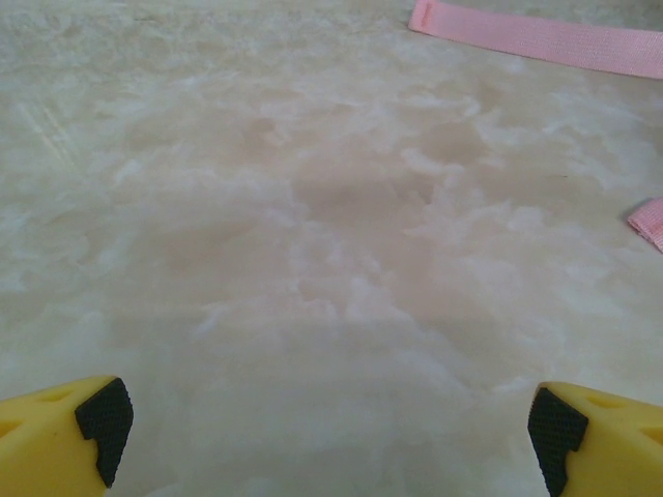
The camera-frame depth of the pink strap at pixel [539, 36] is 27.5cm.
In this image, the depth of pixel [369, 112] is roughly 24.6cm.
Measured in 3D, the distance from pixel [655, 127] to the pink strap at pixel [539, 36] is 9.6cm.
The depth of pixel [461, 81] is 26.6cm.
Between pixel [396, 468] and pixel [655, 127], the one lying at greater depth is pixel [655, 127].
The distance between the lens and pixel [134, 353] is 15.7cm.
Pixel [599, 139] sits 23.2cm from the camera.
